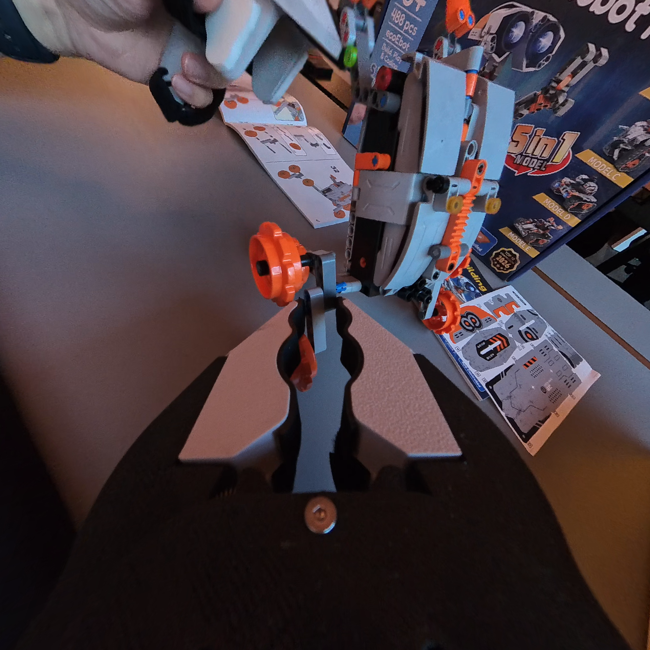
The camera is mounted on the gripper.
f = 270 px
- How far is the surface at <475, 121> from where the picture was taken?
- 13.8 cm
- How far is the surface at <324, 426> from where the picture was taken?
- 17.0 cm
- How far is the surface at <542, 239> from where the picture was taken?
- 29.1 cm
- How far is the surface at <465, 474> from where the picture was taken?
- 6.0 cm
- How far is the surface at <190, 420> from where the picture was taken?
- 7.2 cm
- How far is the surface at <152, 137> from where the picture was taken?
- 26.4 cm
